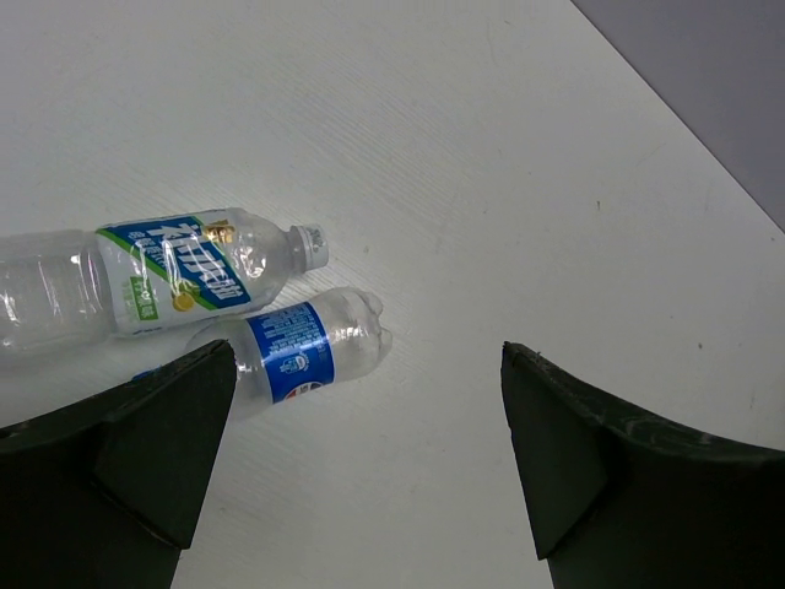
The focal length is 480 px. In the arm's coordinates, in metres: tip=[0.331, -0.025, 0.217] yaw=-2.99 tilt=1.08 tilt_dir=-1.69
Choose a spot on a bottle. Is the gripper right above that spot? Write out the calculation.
Bottle: at (151, 275)
Going straight down, the gripper lands at: (262, 358)
Error right in the image ~ -0.061 m
Error up in the image ~ 0.043 m
Image right, in the arm's axes = (cos(yaw), sin(yaw)) = (cos(-2.99), sin(-2.99)) = (-0.989, -0.151)
Image up, in the arm's axes = (-sin(yaw), cos(yaw)) = (0.151, -0.989)
Move = error right * image right + error up * image up = -0.061 * (-0.989, -0.151) + 0.043 * (0.151, -0.989) = (0.067, -0.033) m
Goal = tip + move = (0.331, -0.025) + (0.067, -0.033) = (0.398, -0.058) m
Length of the move = sqrt(0.067**2 + (-0.033)**2) = 0.075 m
Lined up (within 0.02 m)? 0.075 >= 0.02, so no
